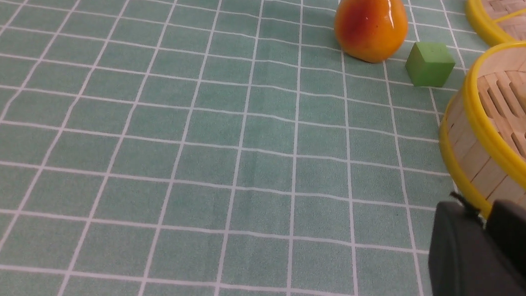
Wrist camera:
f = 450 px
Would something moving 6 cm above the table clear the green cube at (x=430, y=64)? yep
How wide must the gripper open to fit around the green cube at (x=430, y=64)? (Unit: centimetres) Maybe 5.0 cm.
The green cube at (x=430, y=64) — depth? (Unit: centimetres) That's 46.3 cm.
